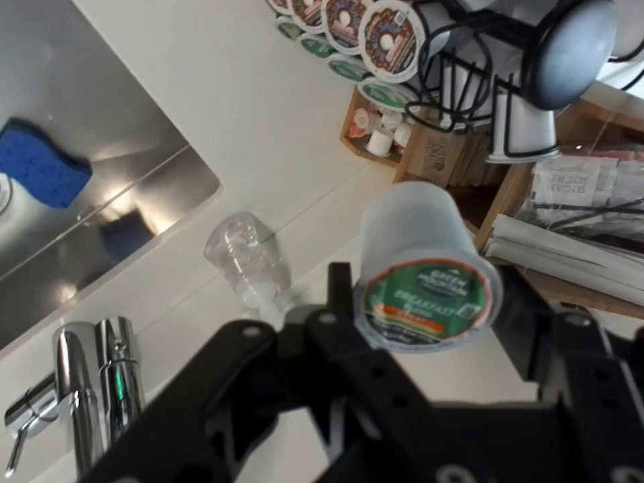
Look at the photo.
From the camera, how far is the green lid at (428, 302)?
Options: 98 millimeters | 146 millimeters | 218 millimeters | 323 millimeters
146 millimeters
Which lies at the greater depth: the spot at pixel (297, 353) or the spot at pixel (608, 144)?
Options: the spot at pixel (608, 144) | the spot at pixel (297, 353)
the spot at pixel (608, 144)
I'd like the distance from the camera to the spot at pixel (384, 384).
Options: 14 millimeters | 50 millimeters | 27 millimeters | 92 millimeters
92 millimeters
From where this photo was taken, how far away is the spot at pixel (276, 292)?
Options: 597 millimeters | 1299 millimeters
597 millimeters
